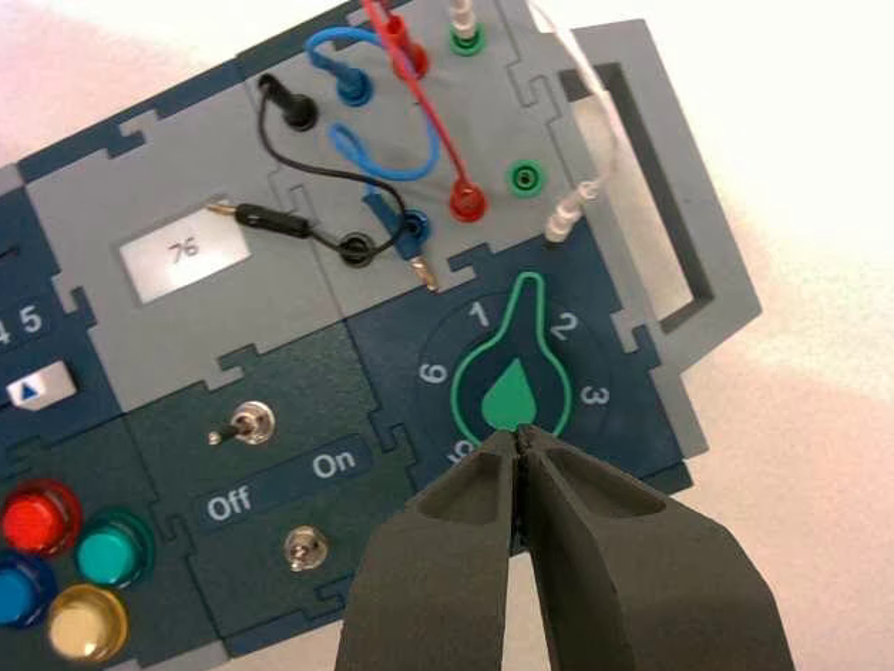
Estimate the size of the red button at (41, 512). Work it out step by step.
Real size ≈ 2.8 cm
Opposite edges: (35, 552), (47, 481)
Apparent size = √((47 - 35)² + (552 - 481)²) = 72 px
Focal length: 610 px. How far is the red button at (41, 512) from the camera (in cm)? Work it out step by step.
Distance = focal length × real size / apparent size = 610 × 2.8 / 72 = 23.7 cm
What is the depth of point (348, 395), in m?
0.244
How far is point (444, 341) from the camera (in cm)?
24.1
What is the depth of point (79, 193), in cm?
24.6
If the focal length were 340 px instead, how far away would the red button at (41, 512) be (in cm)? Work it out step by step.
Distance = focal length × real size / apparent size = 340 × 2.8 / 72 = 13.2 cm
